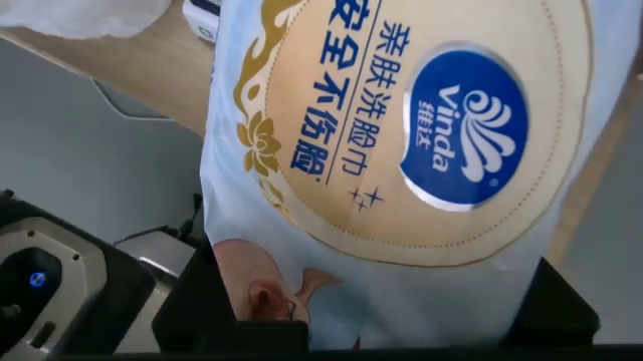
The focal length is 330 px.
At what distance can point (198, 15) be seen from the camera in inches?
15.17

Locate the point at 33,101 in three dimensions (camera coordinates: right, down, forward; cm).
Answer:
(-99.1, -27.3, 111.9)

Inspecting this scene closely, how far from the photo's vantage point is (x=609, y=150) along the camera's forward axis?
0.468 metres

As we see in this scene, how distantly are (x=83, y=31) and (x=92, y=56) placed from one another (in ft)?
0.188

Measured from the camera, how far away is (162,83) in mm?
441

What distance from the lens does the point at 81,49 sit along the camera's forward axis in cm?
44.2

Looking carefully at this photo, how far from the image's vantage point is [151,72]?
0.441 metres

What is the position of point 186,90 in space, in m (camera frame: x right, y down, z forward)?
(-0.181, -0.122, 0.441)

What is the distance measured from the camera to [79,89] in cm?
112.3

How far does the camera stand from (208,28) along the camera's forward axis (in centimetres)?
38.9

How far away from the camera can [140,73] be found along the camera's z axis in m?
0.441

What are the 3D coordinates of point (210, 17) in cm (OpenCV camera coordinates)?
(-13.0, -19.2, 38.3)

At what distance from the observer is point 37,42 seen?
442 mm
